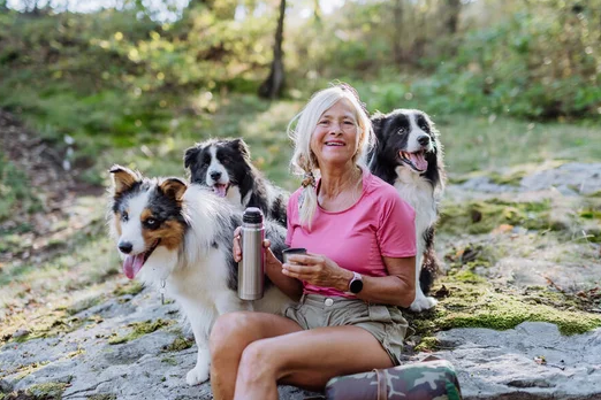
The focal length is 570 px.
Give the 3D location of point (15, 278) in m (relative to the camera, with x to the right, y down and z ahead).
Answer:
(-3.09, 0.86, 6.12)

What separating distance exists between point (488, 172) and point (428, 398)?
19.6ft

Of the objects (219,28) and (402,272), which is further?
(219,28)

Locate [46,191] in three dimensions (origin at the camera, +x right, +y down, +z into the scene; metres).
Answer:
(-4.13, -0.14, 9.18)

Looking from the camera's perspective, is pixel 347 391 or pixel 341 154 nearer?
pixel 347 391

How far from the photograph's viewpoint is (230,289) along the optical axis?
3.17m

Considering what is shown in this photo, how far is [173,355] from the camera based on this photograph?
12.3ft

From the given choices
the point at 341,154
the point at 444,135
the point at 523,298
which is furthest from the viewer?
the point at 444,135

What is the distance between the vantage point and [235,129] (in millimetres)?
11869

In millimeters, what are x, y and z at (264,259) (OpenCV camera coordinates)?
(-182, 297, 2843)

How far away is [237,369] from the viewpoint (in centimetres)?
257

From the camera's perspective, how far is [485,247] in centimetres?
512

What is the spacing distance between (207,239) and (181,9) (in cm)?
1163

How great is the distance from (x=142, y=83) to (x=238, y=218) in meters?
10.2

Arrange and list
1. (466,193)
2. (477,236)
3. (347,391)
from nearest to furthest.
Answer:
(347,391) → (477,236) → (466,193)

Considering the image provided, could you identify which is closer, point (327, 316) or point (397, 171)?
point (327, 316)

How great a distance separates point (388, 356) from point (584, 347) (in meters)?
1.28

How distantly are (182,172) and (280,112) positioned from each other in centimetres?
423

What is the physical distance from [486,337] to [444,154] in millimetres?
6948

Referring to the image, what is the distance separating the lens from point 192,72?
12865 millimetres

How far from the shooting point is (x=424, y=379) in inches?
93.9

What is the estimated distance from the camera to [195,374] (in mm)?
3333

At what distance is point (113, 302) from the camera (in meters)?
4.92
